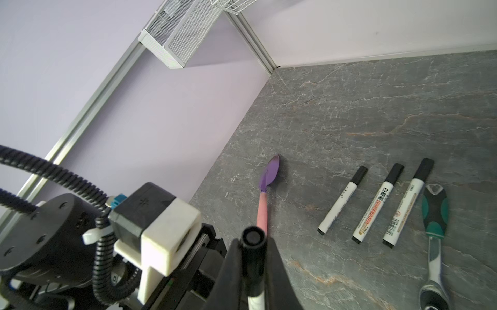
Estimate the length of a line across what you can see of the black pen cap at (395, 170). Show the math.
Physical size ≈ 3.3 cm
Opposite edges: (389, 182), (400, 164)
Size in pixels = √((400 - 389)² + (182 - 164)²) = 21 px
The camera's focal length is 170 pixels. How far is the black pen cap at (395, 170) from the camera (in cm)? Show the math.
Depth = focal length × physical size / size in pixels = 170 × 3.3 / 21 = 26.7 cm
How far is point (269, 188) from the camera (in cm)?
43.8
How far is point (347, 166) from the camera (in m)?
0.340
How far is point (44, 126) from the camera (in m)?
0.425
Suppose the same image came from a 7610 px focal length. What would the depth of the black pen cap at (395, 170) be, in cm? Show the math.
Depth = focal length × physical size / size in pixels = 7610 × 3.3 / 21 = 1195.9 cm
